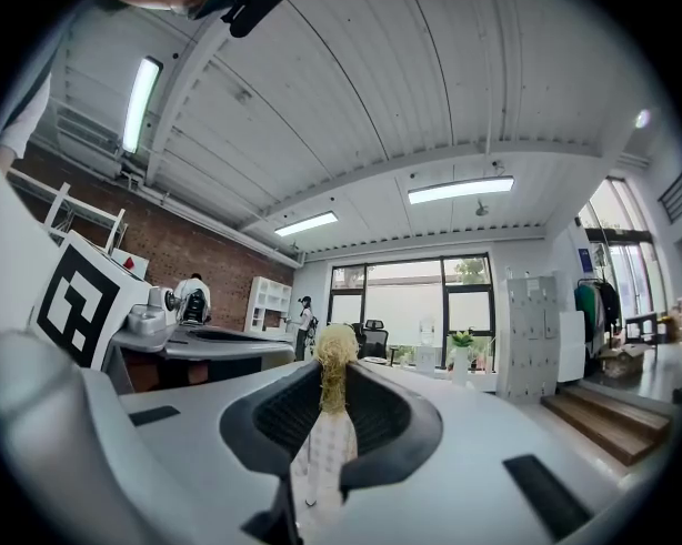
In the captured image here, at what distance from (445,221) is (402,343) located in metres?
2.46

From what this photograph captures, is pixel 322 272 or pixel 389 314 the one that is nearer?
pixel 389 314

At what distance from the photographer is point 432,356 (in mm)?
2254

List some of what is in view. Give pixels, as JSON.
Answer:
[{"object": "sponge", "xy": [336, 357]}]

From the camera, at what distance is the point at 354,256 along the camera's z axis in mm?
3867

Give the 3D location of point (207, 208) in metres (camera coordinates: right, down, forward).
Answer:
(-2.538, -1.254, 2.573)

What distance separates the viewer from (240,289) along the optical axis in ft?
10.45

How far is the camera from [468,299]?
271.3 centimetres

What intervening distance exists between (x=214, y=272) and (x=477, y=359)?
5.08 metres

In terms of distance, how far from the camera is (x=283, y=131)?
1.39 m

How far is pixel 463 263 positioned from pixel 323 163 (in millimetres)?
3111

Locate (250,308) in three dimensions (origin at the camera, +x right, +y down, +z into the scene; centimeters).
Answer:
(-189.7, 73.6, 319.4)

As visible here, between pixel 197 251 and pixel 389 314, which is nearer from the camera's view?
pixel 197 251

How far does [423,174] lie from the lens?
177.6 cm

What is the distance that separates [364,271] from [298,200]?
226.8cm

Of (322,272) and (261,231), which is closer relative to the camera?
(261,231)

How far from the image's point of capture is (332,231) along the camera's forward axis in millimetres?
3295

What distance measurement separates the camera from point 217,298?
2.73 m
